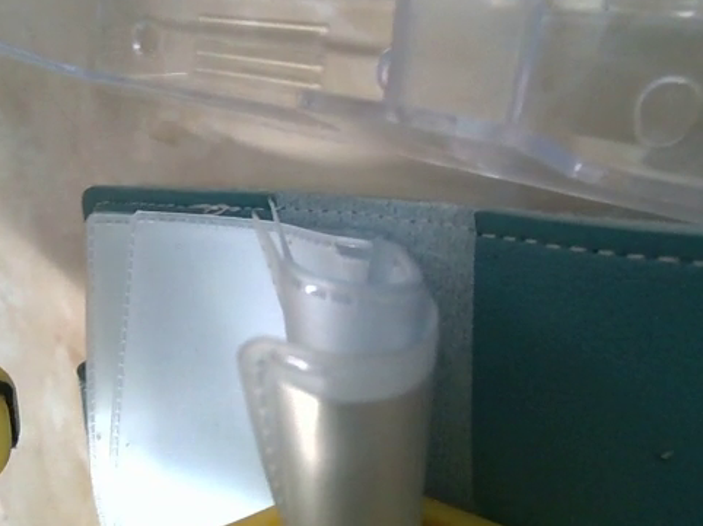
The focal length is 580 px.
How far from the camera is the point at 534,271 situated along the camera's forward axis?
69 millimetres

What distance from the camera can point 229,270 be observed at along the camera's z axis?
94mm

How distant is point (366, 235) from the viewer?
8.5cm

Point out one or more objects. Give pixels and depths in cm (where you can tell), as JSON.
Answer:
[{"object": "clear plastic tray", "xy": [330, 48]}, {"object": "small teal-blue folding card holder", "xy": [636, 413], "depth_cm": 6.3}]

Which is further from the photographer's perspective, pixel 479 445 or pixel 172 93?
pixel 172 93

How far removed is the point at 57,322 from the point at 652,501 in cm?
15.6

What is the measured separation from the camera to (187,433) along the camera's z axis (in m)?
0.099

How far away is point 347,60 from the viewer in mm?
93

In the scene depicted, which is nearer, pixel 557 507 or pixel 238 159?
pixel 557 507

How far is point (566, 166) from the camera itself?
0.244ft

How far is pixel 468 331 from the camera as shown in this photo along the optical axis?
7.5cm

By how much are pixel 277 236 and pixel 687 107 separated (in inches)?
2.25

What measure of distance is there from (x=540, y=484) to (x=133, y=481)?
7.4 cm

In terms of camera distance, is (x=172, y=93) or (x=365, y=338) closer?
(x=365, y=338)

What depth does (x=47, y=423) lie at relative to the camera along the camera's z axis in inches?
7.01

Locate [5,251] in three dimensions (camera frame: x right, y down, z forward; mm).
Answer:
(-107, -3, 178)

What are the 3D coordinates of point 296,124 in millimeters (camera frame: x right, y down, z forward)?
(-9, -24, 100)
